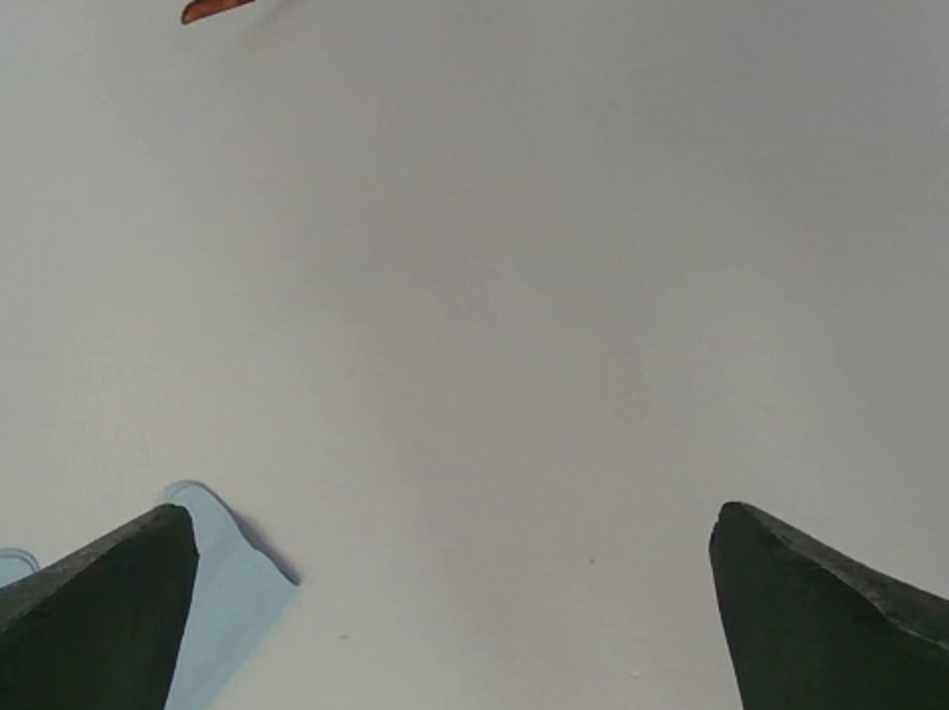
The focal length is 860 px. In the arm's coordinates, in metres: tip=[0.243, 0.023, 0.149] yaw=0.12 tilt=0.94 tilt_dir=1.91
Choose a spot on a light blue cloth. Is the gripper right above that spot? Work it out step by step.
Light blue cloth: pixel (245, 591)
Spot straight below the gripper: (577, 477)
Error right in the picture ≈ -0.123 m
Error up in the picture ≈ -0.043 m
Picture right, in the arm's axes = (cos(yaw), sin(yaw)) = (cos(0.12), sin(0.12)) = (0.993, 0.120)
Picture up, in the arm's axes = (-sin(yaw), cos(yaw)) = (-0.120, 0.993)
Move = error right · picture right + error up · picture up = -0.123 · (0.993, 0.120) + (-0.043) · (-0.120, 0.993) = (-0.117, -0.057) m
Goal = tip + move = (0.243, 0.023) + (-0.117, -0.057) = (0.126, -0.034) m
Length of the move = √((-0.117)² + (-0.057)²) = 0.130 m
Lined up (within 0.02 m)? 0.130 ≥ 0.02, so no
